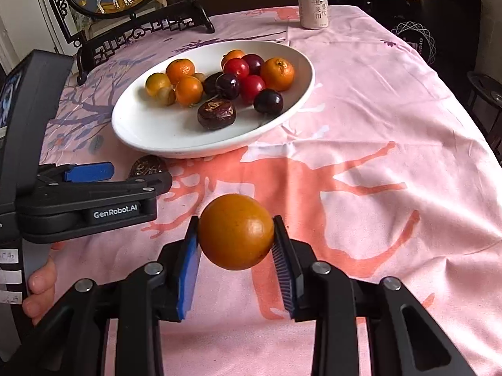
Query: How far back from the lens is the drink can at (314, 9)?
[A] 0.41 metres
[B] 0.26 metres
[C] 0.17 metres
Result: A
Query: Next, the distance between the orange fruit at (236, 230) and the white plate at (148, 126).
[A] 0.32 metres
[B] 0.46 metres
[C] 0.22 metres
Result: C
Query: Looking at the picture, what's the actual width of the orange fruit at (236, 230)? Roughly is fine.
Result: 0.04 metres
